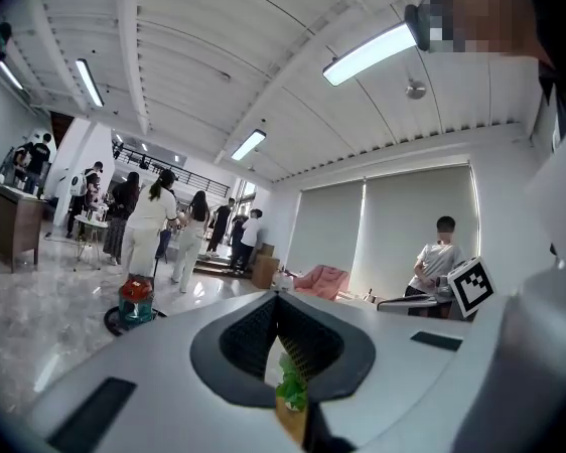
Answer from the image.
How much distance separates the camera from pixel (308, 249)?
about 11.0 feet
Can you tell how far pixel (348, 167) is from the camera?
about 8.9 feet
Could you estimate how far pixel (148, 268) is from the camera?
about 4.4 feet
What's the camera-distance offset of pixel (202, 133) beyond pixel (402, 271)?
about 2.5 feet
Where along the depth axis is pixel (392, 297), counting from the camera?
about 6.2 feet
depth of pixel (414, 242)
about 6.1 feet
